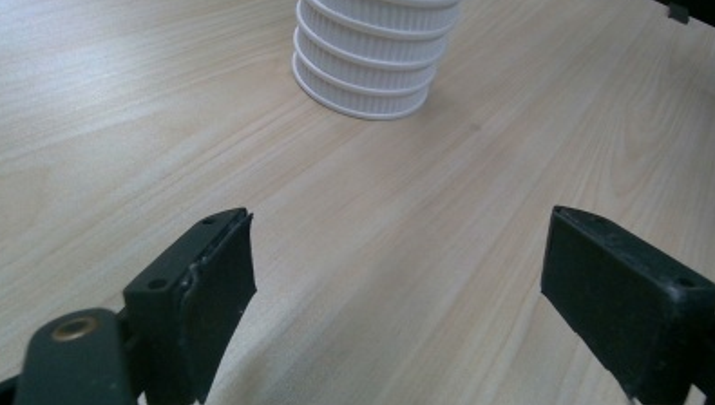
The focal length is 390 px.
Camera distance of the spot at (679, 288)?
~0.061 meters.
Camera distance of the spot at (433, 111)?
~0.220 meters.
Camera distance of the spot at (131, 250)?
~0.135 meters.
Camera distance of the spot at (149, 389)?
~0.064 meters.
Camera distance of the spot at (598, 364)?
~0.143 meters.
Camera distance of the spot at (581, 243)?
~0.082 meters.
